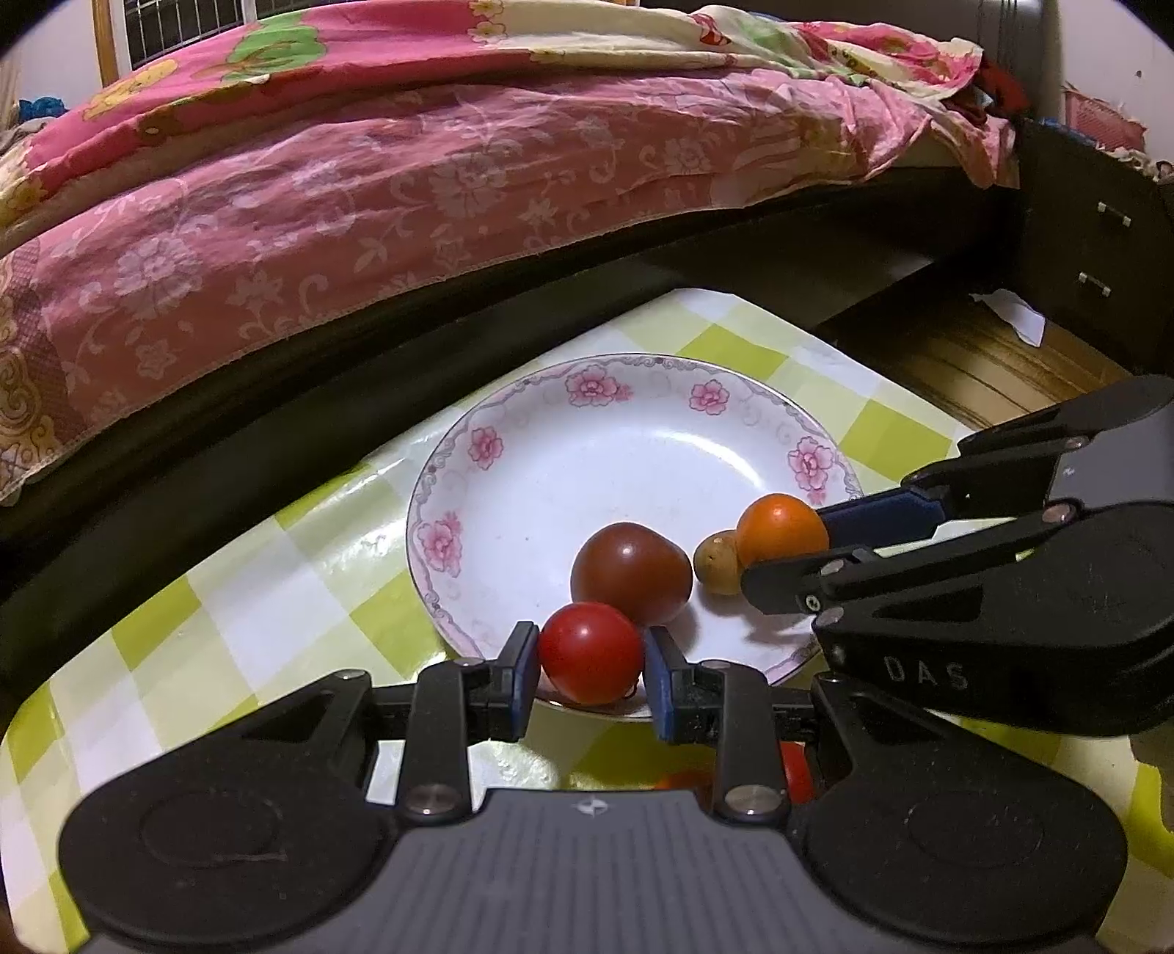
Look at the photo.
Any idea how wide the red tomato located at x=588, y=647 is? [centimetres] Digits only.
2.8
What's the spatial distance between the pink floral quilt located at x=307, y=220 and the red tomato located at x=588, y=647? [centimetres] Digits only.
21.7
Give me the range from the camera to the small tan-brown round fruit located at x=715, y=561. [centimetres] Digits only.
19.1
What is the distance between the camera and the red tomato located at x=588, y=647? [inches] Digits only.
5.4
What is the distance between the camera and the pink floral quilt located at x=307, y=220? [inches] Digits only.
7.8
